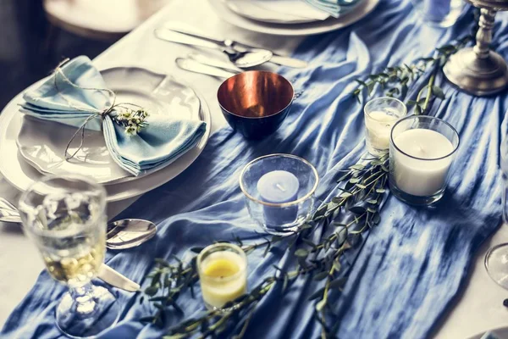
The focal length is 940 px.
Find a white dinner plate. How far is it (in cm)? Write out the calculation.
Location: (95, 143)
Edge pixels: (30, 163), (186, 86)
Apparent size = √((186 - 30)² + (163 - 86)²) = 174 px
Real size ≈ 23.4 cm
Distance = focal length × real size / apparent size = 940 × 23.4 / 174 = 126.4 cm
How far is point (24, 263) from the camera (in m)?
1.131
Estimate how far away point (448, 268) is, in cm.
110.8
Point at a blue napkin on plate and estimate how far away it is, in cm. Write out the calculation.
Location: (116, 139)
Edge pixels: (40, 86), (184, 152)
Apparent size = √((184 - 40)² + (152 - 86)²) = 158 px
Real size ≈ 21.1 cm
Distance = focal length × real size / apparent size = 940 × 21.1 / 158 = 125.5 cm
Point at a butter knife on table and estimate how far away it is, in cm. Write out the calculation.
Location: (229, 44)
Edge pixels: (162, 25), (306, 64)
Apparent size = √((306 - 162)² + (64 - 25)²) = 149 px
Real size ≈ 22.6 cm
Distance = focal length × real size / apparent size = 940 × 22.6 / 149 = 142.6 cm
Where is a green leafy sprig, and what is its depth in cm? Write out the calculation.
Location: (411, 75)
Edge pixels: (359, 102), (474, 37)
Apparent size = √((474 - 359)² + (102 - 37)²) = 132 px
Real size ≈ 19.1 cm
Distance = focal length × real size / apparent size = 940 × 19.1 / 132 = 136.0 cm
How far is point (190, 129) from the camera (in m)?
1.228
